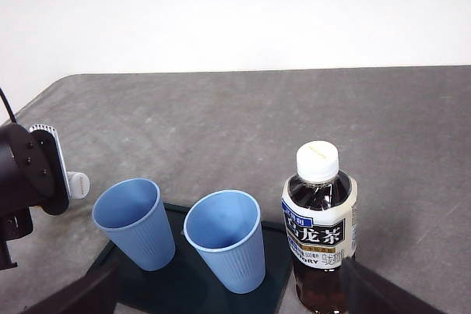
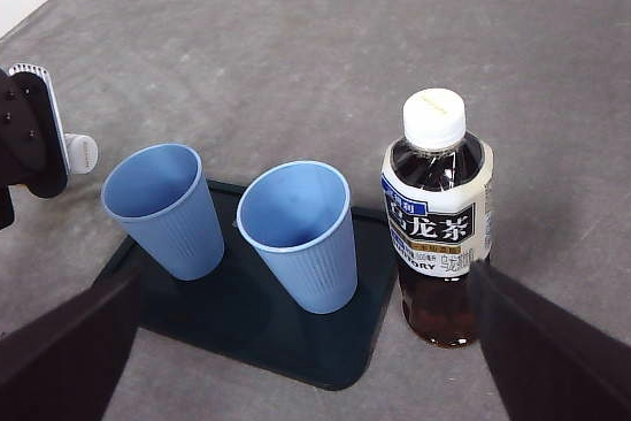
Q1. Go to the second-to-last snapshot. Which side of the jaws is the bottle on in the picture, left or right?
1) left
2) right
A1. 2)

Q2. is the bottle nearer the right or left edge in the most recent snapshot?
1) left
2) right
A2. 2)

